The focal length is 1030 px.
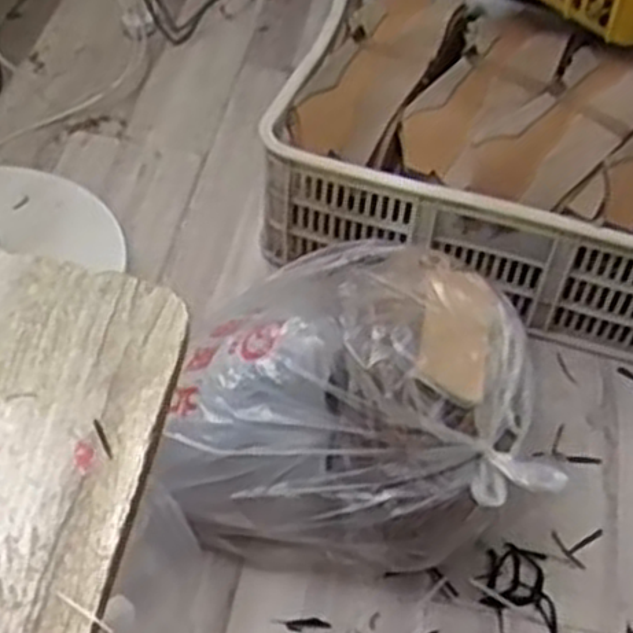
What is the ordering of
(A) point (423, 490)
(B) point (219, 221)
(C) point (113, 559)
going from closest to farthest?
1. (C) point (113, 559)
2. (A) point (423, 490)
3. (B) point (219, 221)

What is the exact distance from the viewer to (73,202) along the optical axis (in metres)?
1.406

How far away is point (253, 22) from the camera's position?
5.910ft

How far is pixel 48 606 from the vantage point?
0.488 m

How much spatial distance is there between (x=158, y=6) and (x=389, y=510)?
117.3 centimetres

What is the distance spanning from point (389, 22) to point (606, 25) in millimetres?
282

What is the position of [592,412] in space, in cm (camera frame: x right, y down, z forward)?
(34.0, 11.9, 127.2)

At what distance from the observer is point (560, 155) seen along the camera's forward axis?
4.033 feet

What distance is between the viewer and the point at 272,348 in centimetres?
100.4

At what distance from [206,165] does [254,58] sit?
294mm

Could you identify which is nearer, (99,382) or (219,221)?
(99,382)

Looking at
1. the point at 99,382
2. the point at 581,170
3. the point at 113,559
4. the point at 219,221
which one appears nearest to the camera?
the point at 113,559

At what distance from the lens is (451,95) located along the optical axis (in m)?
1.302

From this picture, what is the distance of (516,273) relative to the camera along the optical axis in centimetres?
129.8

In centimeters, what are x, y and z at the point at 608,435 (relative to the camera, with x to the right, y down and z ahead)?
(35.5, 14.5, 125.0)

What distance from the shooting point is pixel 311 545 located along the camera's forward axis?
42.16 inches

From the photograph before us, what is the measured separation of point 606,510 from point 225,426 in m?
0.474

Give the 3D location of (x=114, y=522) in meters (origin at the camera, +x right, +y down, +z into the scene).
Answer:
(-0.103, 0.105, 0.522)

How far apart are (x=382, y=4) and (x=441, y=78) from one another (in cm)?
20.0

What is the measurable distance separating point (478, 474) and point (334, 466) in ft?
0.463

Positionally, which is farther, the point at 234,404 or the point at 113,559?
the point at 234,404

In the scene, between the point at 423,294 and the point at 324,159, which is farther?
the point at 324,159

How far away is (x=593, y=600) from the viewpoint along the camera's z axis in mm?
1102
